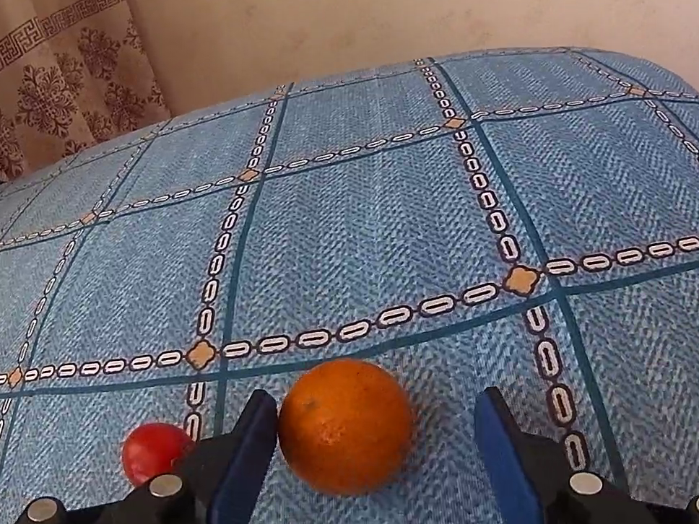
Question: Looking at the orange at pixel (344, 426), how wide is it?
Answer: Probably around 0.036 meters.

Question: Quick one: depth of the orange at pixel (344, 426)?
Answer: Somewhere near 0.105 meters.

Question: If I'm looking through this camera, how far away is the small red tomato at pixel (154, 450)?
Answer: Around 0.119 meters.

